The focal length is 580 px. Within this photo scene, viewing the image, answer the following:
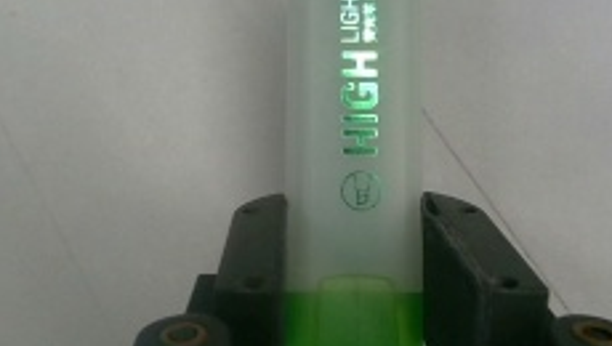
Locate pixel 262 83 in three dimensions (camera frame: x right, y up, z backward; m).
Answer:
(-0.011, 0.023, -0.150)

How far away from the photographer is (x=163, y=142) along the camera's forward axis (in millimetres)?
146

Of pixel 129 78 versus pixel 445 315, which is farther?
pixel 129 78

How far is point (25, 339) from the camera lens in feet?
0.43

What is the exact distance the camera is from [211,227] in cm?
14.0

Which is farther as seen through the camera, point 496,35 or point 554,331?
point 496,35

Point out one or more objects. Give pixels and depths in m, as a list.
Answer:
- frosted translucent cap (352, 222): 0.085 m

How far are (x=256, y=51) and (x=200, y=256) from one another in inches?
2.17

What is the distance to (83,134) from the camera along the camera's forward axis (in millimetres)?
147

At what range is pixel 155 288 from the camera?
13.6 centimetres

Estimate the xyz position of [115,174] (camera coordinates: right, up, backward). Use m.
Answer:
(-0.048, 0.000, -0.144)

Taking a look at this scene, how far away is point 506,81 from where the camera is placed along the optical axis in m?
0.15

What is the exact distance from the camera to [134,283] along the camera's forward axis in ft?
0.45

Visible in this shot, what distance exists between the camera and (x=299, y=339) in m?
0.08

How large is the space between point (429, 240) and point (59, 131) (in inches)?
4.06

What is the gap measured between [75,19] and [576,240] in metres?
0.14

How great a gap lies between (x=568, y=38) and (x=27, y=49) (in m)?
0.14

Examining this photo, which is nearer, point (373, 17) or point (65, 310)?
point (373, 17)
